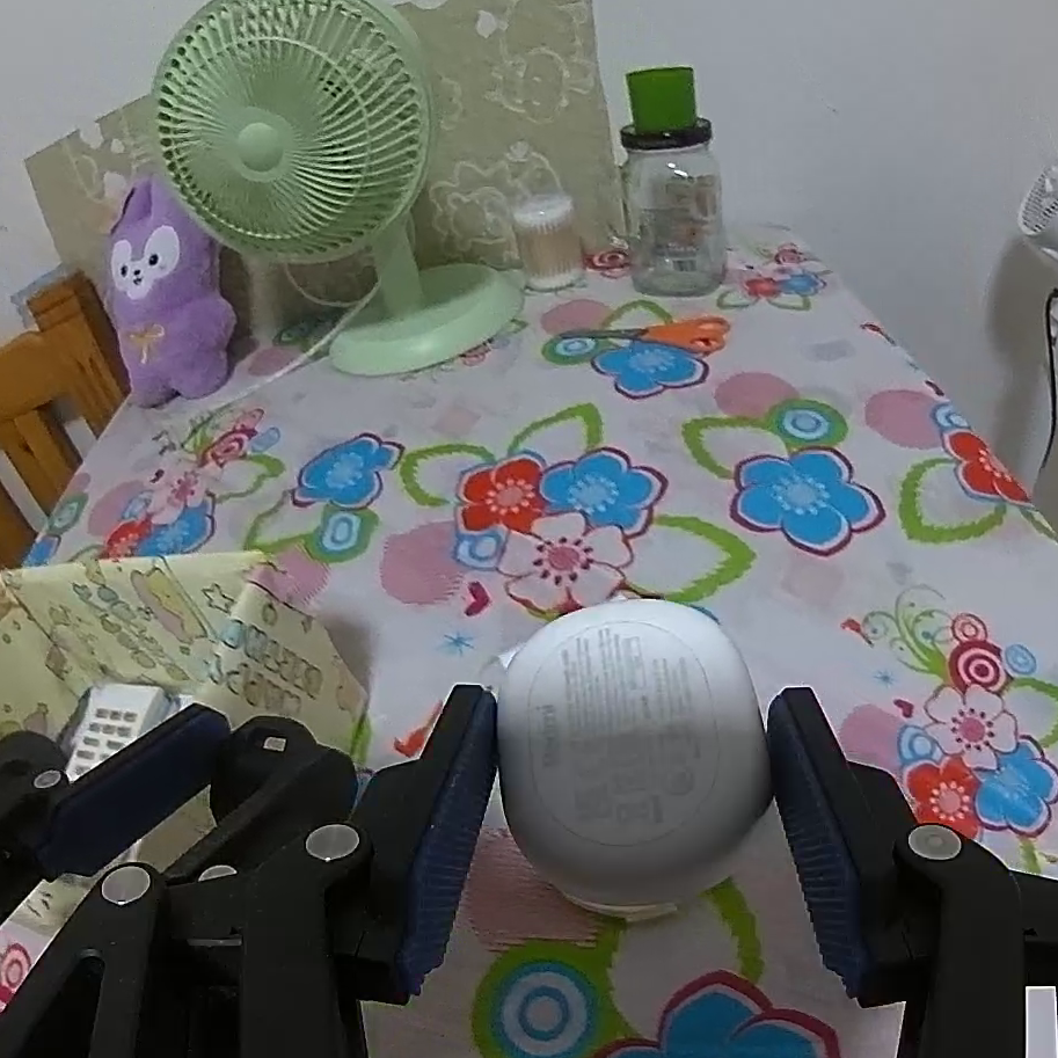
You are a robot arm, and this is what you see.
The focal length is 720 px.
Estimate the distance from the camera to the jar at 672,177. (Unit: centimetres) Spell it out.
Fifty centimetres.
How much jaw opening does the white charger at 627,712 require in centimetres? Spell it out.
Four centimetres.
Camera distance of the white charger at 627,712 in centimetres? Spell it out.
Eleven centimetres.
